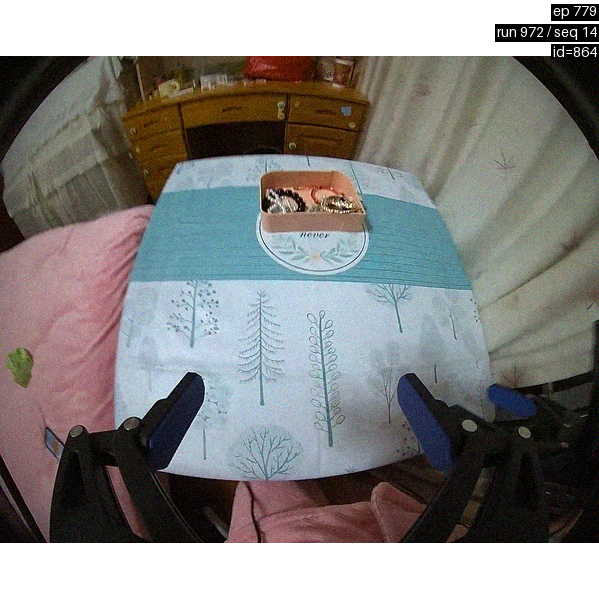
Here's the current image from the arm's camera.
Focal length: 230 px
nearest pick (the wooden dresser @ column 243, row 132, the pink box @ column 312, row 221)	The pink box
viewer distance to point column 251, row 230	38.3 centimeters
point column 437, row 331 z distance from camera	34.4 centimeters
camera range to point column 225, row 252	36.2 centimeters
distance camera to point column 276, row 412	28.0 centimeters
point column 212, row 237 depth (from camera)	37.2 centimeters
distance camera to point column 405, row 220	43.6 centimeters
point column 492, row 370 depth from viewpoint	32.4 centimeters
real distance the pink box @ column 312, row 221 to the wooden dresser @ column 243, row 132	107.1 centimeters
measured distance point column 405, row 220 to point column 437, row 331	24.8 centimeters
